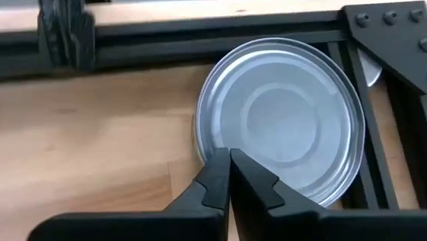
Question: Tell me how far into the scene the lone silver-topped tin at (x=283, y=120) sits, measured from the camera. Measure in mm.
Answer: 131 mm

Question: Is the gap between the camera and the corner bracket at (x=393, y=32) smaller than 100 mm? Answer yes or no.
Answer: no

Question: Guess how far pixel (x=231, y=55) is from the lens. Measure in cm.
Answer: 13 cm

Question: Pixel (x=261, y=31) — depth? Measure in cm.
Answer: 15 cm

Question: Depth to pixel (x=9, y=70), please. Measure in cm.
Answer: 12 cm

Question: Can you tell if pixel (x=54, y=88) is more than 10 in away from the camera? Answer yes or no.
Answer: no

